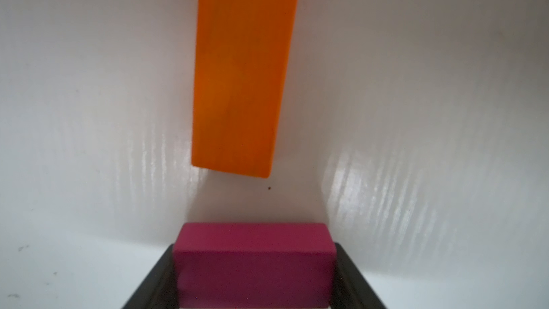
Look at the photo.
Next: overall length of the pink block at (244, 265).
Looks like 6.0 centimetres.
